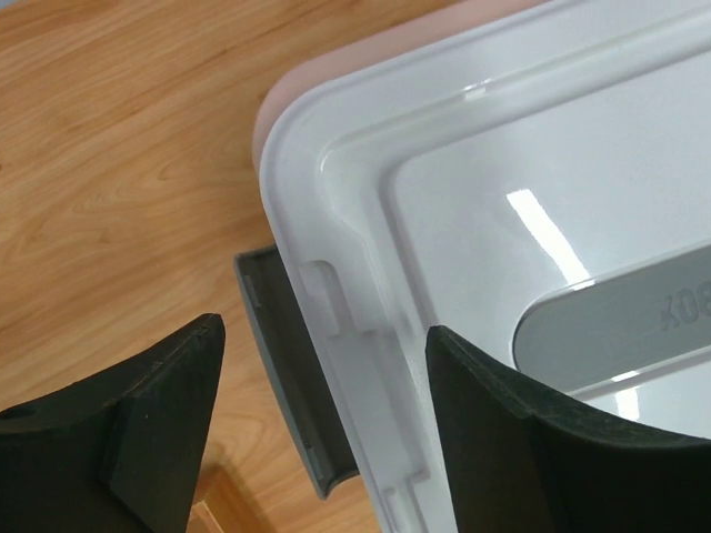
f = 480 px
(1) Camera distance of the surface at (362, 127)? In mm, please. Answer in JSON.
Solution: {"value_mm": 162}
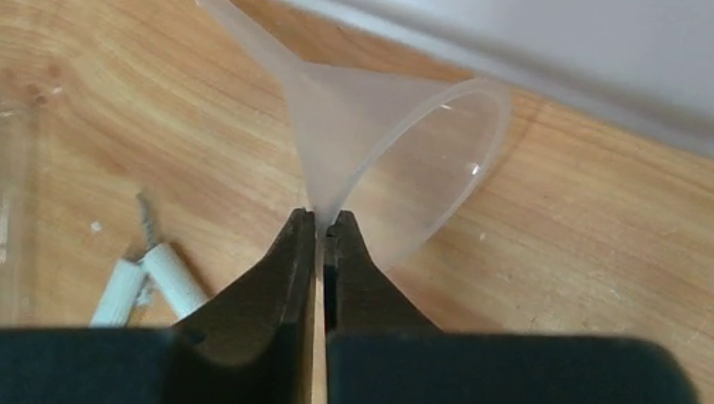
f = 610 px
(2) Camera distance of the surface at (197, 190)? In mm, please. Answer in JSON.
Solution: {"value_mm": 206}
